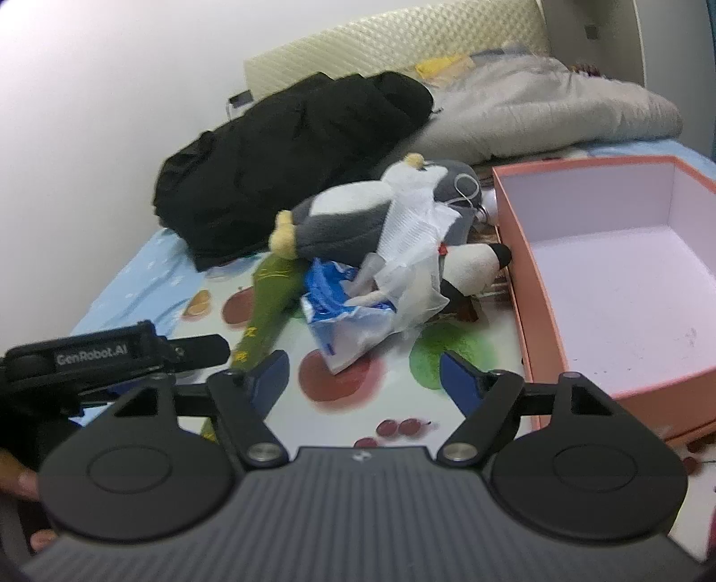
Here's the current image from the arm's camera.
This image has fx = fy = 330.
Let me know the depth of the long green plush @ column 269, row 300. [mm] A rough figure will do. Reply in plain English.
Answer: Around 433 mm.
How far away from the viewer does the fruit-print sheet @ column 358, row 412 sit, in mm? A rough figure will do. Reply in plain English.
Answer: That's 305 mm.
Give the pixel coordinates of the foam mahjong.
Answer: I don't see any foam mahjong in this image.
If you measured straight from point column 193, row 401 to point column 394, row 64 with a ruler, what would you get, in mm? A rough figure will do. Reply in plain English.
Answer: About 1978 mm apart.
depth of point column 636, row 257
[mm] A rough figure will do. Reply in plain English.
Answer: Close to 338 mm.
